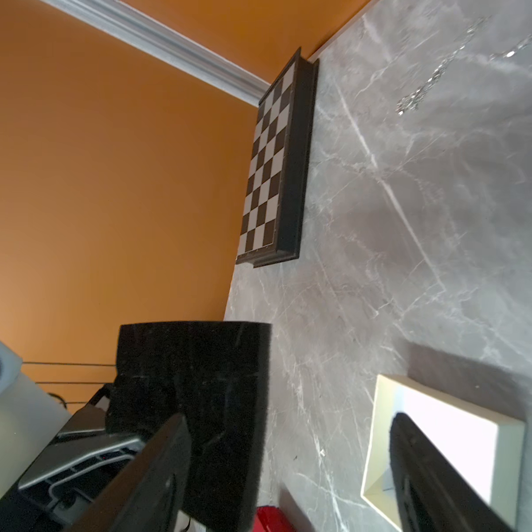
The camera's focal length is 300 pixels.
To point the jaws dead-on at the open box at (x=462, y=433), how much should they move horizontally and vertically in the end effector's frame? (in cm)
It's 11.6 cm to the right and 9.9 cm down in the gripper's frame.

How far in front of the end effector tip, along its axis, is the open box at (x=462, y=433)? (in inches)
Something like 2.7 in.

